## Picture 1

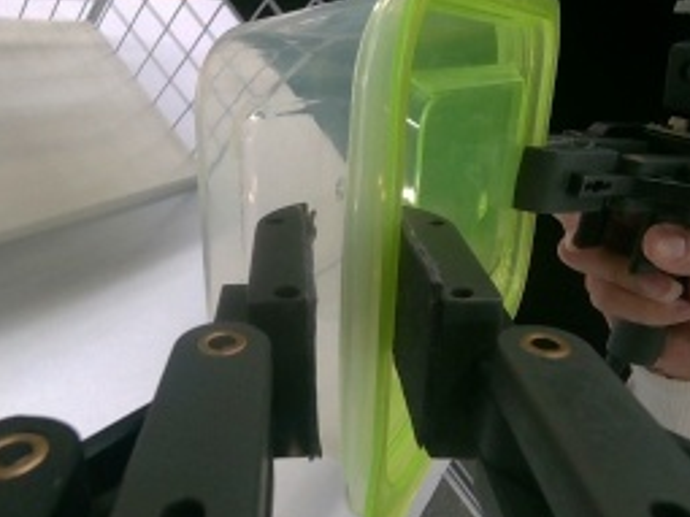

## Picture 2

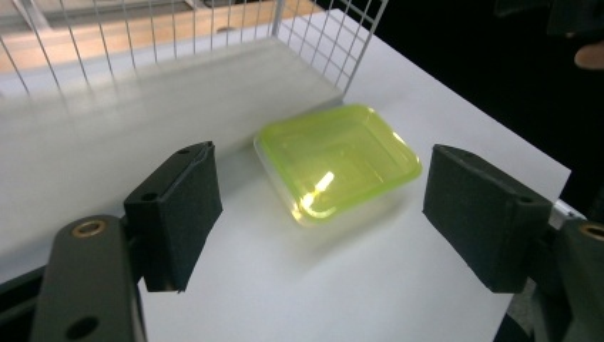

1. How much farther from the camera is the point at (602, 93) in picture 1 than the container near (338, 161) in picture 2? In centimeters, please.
80.8 centimetres
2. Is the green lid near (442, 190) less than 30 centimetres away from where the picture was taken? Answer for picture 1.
yes
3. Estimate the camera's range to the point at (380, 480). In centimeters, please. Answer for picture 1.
approximately 11.3 centimetres
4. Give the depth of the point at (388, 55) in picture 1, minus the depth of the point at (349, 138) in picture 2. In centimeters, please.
-26.6 centimetres
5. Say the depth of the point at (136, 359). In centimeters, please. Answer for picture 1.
approximately 33.4 centimetres
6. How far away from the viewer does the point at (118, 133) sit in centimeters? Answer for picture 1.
approximately 40.1 centimetres
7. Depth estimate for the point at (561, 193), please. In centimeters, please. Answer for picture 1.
approximately 21.5 centimetres
